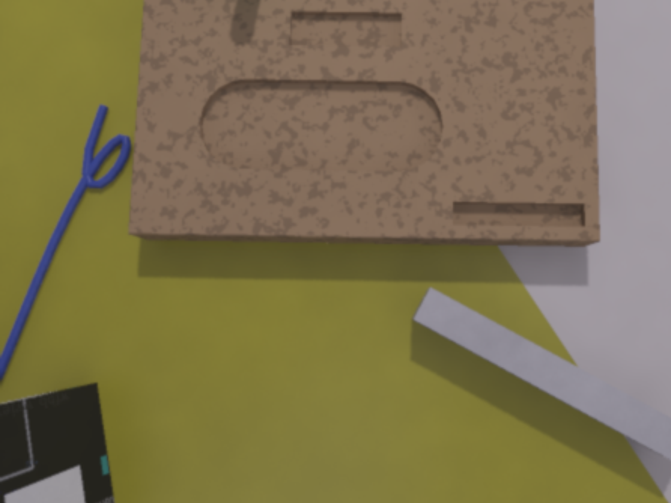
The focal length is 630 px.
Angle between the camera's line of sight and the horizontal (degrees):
83
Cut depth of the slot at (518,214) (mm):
5
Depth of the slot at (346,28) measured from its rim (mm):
3
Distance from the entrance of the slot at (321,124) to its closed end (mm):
4
